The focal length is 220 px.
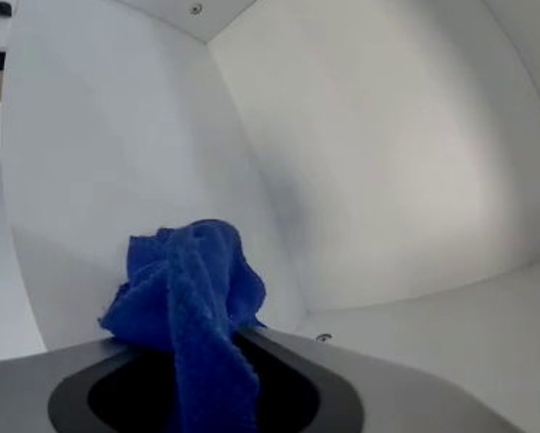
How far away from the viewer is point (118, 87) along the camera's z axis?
0.407 feet

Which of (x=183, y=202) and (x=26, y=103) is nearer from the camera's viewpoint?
(x=26, y=103)

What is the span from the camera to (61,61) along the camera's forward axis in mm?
87

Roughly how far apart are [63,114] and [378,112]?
26.0cm

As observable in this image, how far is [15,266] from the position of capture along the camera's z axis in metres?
0.063

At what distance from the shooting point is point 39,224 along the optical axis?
65 millimetres

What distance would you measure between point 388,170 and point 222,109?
18.9 cm

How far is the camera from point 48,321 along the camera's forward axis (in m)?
0.057

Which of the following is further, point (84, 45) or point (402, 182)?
point (402, 182)

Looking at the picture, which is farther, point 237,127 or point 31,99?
point 237,127

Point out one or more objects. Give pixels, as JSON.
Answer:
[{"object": "cloth", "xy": [187, 300]}]

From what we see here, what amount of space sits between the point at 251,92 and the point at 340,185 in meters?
0.156

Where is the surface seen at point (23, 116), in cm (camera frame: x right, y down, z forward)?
(-12.5, -5.7, 6.4)

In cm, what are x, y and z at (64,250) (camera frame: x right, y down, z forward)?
(-10.5, 1.8, 8.1)

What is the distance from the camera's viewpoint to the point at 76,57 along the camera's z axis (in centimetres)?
9.7

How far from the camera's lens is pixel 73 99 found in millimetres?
92

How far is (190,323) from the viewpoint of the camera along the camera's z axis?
0.068 m

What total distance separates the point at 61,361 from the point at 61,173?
0.091 metres
